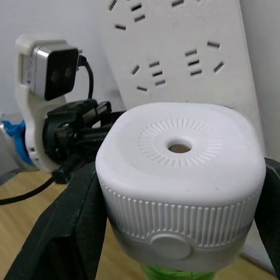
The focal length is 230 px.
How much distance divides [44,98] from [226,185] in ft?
0.521

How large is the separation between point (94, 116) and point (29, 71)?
6.4 centimetres

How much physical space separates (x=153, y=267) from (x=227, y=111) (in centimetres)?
7.0

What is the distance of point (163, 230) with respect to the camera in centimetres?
6.8

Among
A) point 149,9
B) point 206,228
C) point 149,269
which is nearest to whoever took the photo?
point 206,228

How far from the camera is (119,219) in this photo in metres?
0.075

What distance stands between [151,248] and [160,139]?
0.124 ft

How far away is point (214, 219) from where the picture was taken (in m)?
0.064

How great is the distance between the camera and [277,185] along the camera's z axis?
7.1 centimetres

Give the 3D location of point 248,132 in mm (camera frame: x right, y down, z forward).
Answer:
(41, -3, 84)

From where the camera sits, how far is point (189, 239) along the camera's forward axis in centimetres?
6.8

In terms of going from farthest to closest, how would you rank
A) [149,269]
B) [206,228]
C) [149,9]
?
[149,9] → [149,269] → [206,228]

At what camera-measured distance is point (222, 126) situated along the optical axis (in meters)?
0.089

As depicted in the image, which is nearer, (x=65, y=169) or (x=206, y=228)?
(x=206, y=228)

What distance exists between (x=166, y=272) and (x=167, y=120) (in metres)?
0.060

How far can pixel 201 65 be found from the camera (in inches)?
6.19

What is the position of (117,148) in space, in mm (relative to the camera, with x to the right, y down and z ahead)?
(-8, 3, 81)

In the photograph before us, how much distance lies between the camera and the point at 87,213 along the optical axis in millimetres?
70

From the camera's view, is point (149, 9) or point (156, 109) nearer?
point (156, 109)

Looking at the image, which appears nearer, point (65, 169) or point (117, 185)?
point (117, 185)

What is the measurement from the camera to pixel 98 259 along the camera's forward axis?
0.248ft

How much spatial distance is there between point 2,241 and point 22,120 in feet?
1.116

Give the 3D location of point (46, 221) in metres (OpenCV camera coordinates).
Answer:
(-0.025, 0.022, 0.064)
